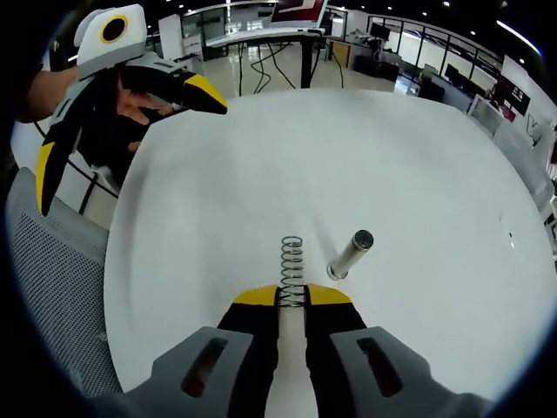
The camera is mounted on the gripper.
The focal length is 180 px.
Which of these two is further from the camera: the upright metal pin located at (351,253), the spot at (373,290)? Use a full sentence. Of the upright metal pin located at (351,253) and the spot at (373,290), the one with the larger depth is the spot at (373,290).
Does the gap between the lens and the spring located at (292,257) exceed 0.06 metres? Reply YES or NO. YES
